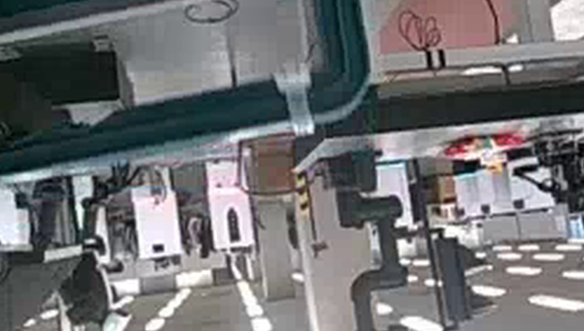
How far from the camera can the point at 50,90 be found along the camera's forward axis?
241.5 centimetres

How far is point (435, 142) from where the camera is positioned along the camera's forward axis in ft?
5.332

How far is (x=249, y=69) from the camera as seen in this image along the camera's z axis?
3296mm

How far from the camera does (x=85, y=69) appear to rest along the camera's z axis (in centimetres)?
245.1

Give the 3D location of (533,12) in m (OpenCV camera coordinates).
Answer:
(0.951, -0.598, 2.058)

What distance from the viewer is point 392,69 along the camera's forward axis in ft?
4.898

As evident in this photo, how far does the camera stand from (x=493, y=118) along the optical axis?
143.2 centimetres

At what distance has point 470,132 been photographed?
1.555m

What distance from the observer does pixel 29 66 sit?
2.435 metres

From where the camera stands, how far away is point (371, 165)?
162.7 centimetres

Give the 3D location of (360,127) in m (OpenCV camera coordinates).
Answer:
(0.180, -0.097, 1.367)

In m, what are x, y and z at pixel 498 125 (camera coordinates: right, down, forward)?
(0.599, -0.114, 1.494)
